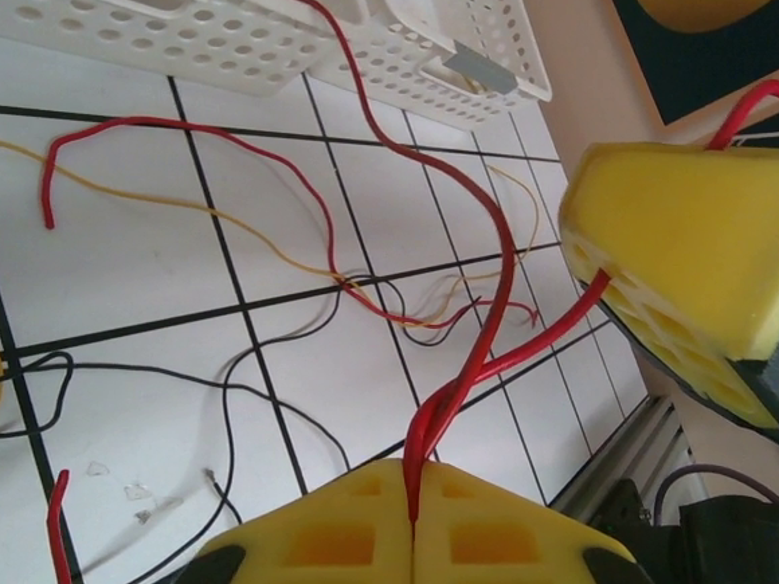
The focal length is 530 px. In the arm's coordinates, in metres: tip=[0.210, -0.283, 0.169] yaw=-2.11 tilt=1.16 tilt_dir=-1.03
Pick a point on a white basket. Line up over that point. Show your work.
White basket: pixel (453, 95)
Spot straight below the gripper: (89, 531)
Error right in the image ≈ 0.168 m
Error up in the image ≈ 0.319 m
Image right, in the arm's axes = (cos(yaw), sin(yaw)) = (cos(-2.11), sin(-2.11)) = (-0.513, -0.858)
Image up, in the arm's axes = (-sin(yaw), cos(yaw)) = (0.858, -0.513)
Move = error right × image right + error up × image up = 0.168 × (-0.513, -0.858) + 0.319 × (0.858, -0.513) = (0.188, -0.308) m
Goal = tip + move = (0.210, -0.283) + (0.188, -0.308) = (0.398, -0.591) m
Length of the move = √(0.188² + (-0.308)²) = 0.361 m
Lined up already (within 0.02 m)? 0.361 ≥ 0.02, so no
